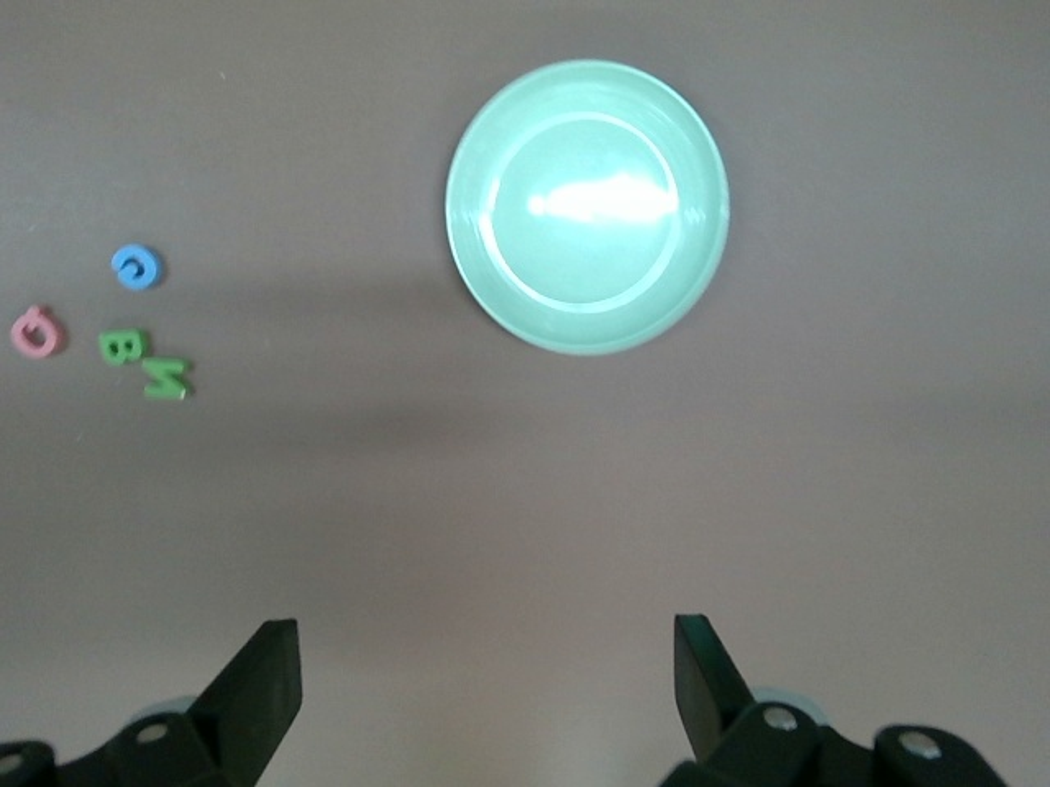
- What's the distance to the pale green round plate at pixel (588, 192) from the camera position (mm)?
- Roughly 457 millimetres from the viewpoint.
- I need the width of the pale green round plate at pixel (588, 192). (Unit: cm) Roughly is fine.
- Probably around 20 centimetres.
